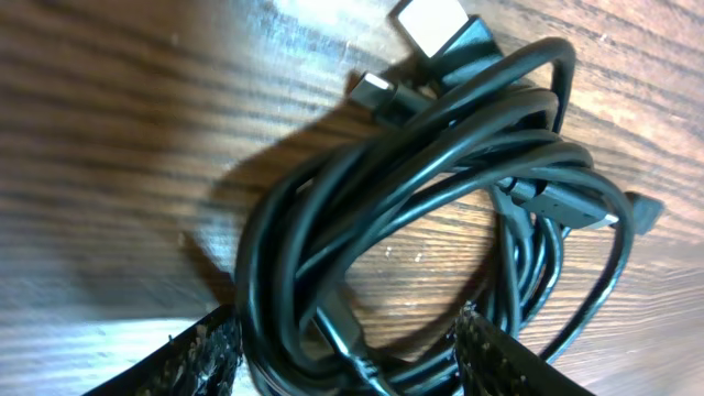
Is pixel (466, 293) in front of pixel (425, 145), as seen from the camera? no
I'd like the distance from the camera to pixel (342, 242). about 8.6 cm
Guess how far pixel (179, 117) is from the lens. about 7.2 cm
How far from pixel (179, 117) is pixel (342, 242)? about 4.4 cm
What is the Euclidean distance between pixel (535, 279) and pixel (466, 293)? about 2.8 cm
